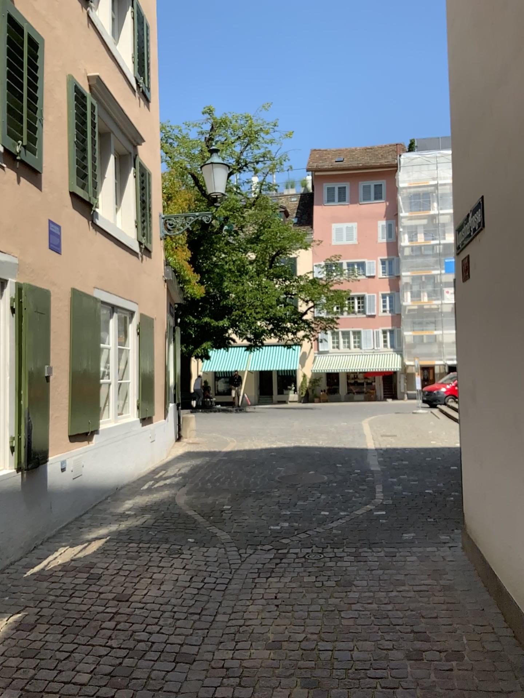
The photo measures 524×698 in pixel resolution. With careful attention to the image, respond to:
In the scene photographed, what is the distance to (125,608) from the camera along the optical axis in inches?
148

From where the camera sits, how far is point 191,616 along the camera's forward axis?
3.65 meters

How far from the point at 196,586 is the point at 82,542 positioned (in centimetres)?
135

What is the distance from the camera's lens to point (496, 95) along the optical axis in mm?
3285

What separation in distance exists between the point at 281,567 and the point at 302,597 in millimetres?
562

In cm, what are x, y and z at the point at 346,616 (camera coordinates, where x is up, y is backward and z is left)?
(-163, -354, -51)

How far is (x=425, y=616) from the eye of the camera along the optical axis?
347cm

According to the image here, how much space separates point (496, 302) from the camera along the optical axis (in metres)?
3.69

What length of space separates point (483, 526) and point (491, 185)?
2152 mm

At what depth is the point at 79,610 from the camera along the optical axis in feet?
12.2

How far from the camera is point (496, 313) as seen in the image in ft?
12.1

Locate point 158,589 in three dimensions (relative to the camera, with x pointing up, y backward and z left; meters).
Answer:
(-1.68, -4.05, 0.73)

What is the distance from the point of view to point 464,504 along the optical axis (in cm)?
413

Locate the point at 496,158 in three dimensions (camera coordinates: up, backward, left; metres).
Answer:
(1.09, -3.38, -1.35)

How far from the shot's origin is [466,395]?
4.03 meters
